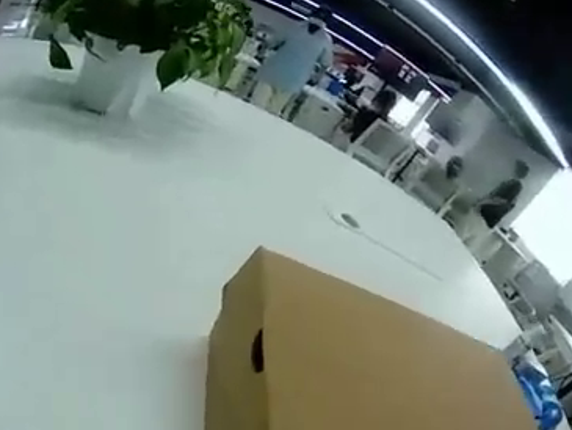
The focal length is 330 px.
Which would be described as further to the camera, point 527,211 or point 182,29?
point 527,211

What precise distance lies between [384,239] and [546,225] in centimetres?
482.1

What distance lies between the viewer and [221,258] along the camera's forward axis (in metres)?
0.323

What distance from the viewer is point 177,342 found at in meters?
0.215

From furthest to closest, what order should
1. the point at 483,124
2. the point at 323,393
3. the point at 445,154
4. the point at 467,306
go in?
the point at 483,124 > the point at 445,154 > the point at 467,306 > the point at 323,393

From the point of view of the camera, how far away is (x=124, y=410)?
15.2cm

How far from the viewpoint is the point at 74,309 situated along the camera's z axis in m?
0.190

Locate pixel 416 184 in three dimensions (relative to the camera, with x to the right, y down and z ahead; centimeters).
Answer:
(133.1, -36.7, 325.6)

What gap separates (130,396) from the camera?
0.533ft

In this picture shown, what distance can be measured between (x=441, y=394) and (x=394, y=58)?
336.6cm

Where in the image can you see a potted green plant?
(146, 8)

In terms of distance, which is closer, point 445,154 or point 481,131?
point 445,154

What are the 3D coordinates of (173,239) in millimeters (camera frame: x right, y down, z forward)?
(-109, 20, 308)

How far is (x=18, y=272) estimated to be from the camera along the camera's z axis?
7.31 inches

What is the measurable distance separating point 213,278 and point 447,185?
3.325 meters

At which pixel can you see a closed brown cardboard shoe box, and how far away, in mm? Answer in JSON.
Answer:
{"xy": [381, 385], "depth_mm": 135}

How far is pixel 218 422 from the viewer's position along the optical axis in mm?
143

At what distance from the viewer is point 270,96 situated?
2722 mm

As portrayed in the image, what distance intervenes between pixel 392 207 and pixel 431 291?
35.2 cm
